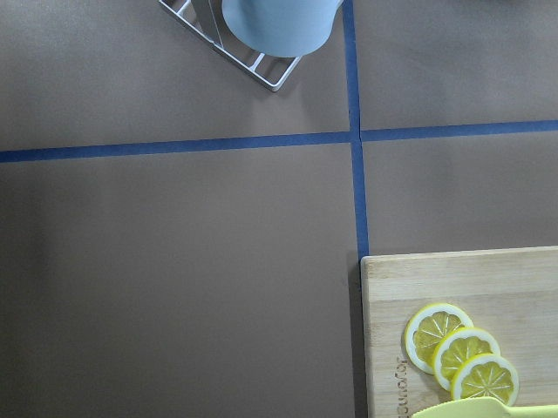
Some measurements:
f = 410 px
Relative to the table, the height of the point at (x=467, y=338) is 22mm.
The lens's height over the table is 354mm.
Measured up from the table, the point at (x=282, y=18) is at 121mm.
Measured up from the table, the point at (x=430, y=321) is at 18mm.
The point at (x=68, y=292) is 0mm above the table.
